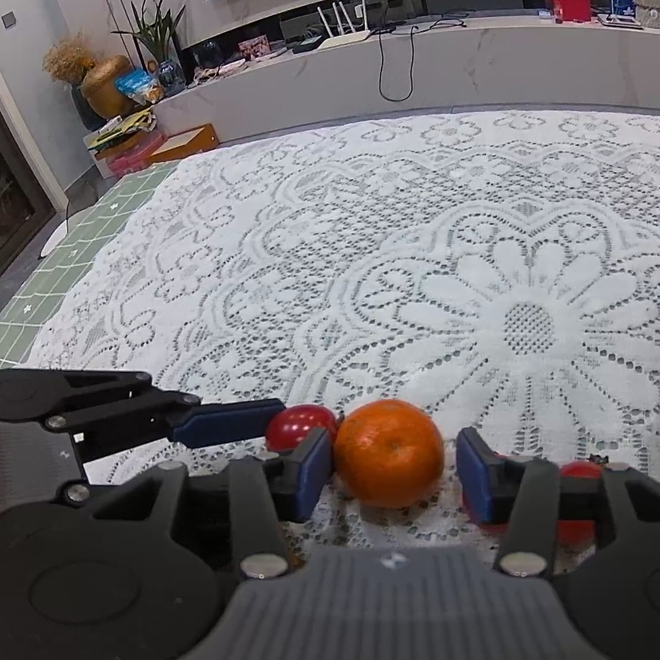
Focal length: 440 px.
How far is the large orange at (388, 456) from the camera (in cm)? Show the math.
Actual size ≈ 3.7 cm
Edges: (388, 400), (388, 507)
Size in the image = 507 - 400 = 107 px
Distance from the camera = focal length * actual size / size in the image = 440 * 3.7 / 107 = 15.2 cm
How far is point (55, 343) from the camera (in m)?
0.331
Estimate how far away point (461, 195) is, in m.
0.328
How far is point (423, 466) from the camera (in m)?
0.140
